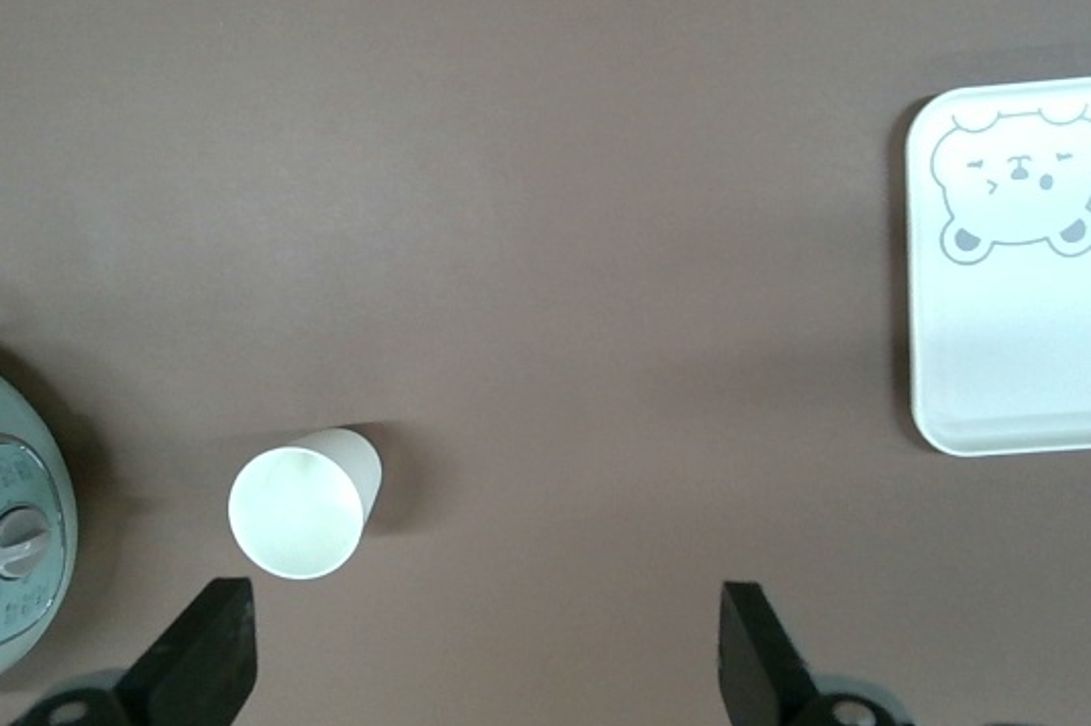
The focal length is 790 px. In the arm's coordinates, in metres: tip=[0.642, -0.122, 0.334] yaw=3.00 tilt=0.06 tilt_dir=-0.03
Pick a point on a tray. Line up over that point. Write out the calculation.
Tray: pixel (1020, 378)
Spot straight below the gripper: (554, 371)
Error right in the image ≈ 0.287 m
Error up in the image ≈ -0.006 m
Image right, in the arm's axes = (cos(yaw), sin(yaw)) = (cos(3.00), sin(3.00)) = (-0.990, 0.141)
Image up, in the arm's axes = (-sin(yaw), cos(yaw)) = (-0.141, -0.990)
Move = error right · image right + error up · image up = 0.287 · (-0.990, 0.141) + (-0.006) · (-0.141, -0.990) = (-0.283, 0.046) m
Target = tip + move = (0.642, -0.122) + (-0.283, 0.046) = (0.359, -0.076) m
Length of the move = √((-0.283)² + 0.046²) = 0.287 m
Lined up to begin with (within 0.02 m)? 0.287 ≥ 0.02, so no
